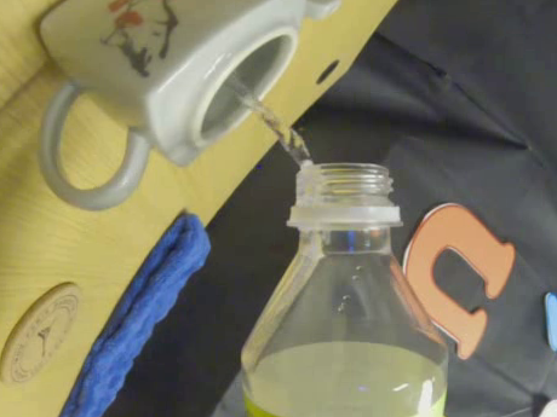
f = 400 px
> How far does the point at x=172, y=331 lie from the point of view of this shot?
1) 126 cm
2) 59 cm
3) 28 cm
2)
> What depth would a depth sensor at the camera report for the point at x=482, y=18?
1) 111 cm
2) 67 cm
2)
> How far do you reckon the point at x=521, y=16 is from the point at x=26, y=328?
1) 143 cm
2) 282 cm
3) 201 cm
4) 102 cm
4)
